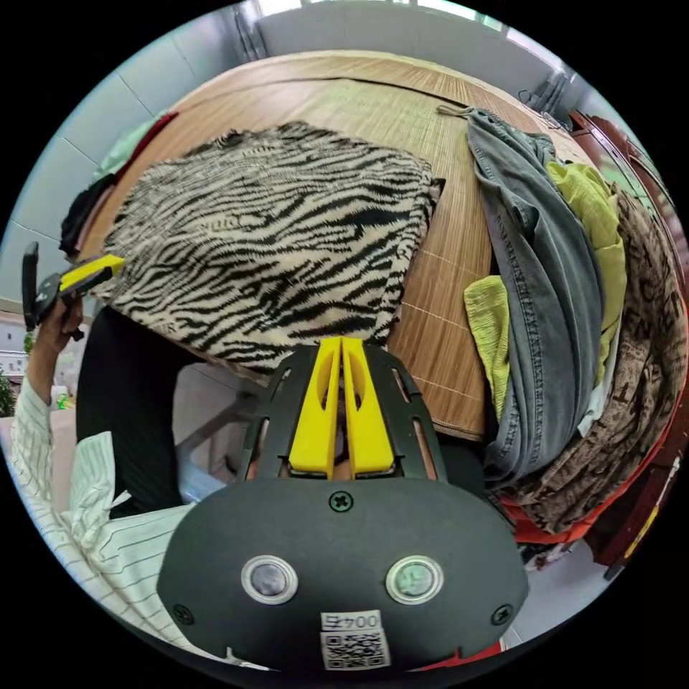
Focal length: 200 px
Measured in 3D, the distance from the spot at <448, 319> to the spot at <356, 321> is nine centimetres.
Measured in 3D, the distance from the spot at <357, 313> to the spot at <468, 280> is thirteen centimetres.
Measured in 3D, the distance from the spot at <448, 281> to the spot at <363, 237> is ten centimetres.
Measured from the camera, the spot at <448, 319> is eighteen centimetres away.
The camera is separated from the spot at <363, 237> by seventeen centimetres.
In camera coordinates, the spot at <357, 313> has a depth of sixteen centimetres.
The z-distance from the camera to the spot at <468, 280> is eighteen centimetres.
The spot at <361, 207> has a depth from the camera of seventeen centimetres.
